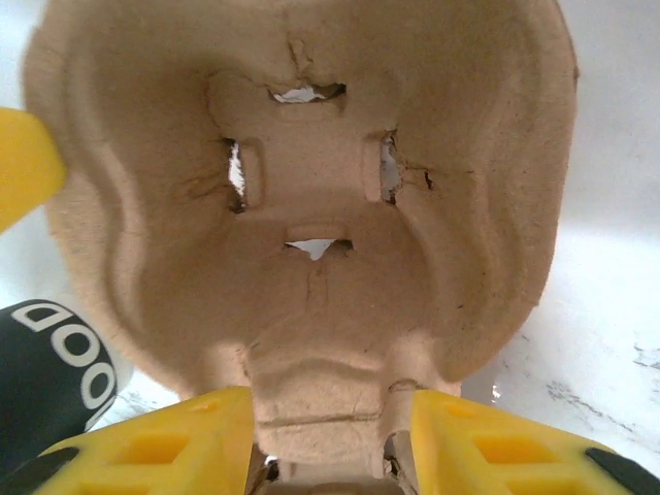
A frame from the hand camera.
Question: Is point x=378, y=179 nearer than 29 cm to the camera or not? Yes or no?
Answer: yes

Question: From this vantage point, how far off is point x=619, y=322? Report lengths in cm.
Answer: It's roughly 12.7 cm from the lens.

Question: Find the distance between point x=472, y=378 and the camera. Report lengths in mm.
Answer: It's about 149 mm away.

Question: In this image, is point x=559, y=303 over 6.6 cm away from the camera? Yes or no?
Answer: yes

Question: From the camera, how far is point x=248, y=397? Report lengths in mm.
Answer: That's 88 mm.

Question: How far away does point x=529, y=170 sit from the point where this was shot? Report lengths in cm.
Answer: Somewhere near 7.3 cm.

